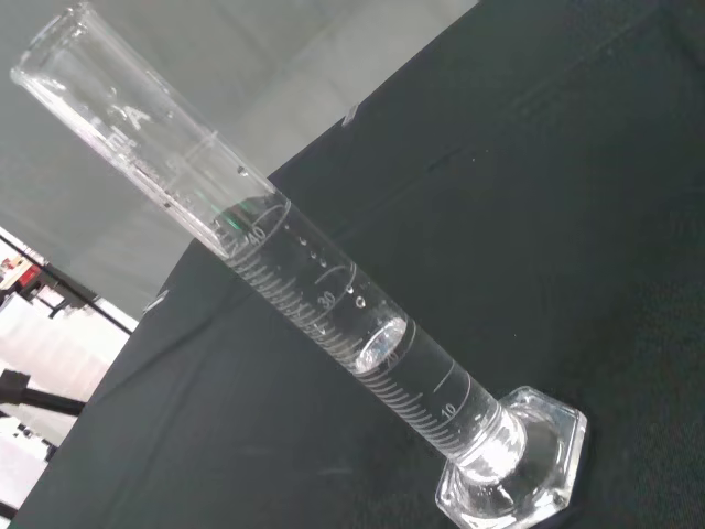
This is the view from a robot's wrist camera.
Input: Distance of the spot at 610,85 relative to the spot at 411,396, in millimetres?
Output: 273
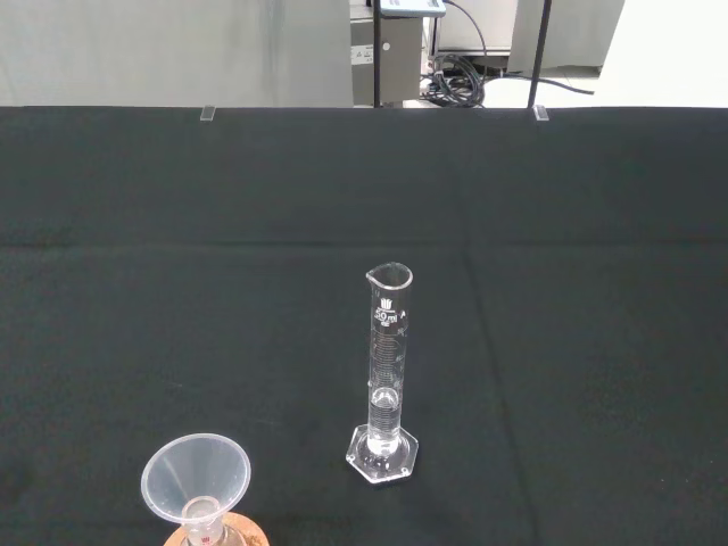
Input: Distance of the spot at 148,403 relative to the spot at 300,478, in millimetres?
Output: 159
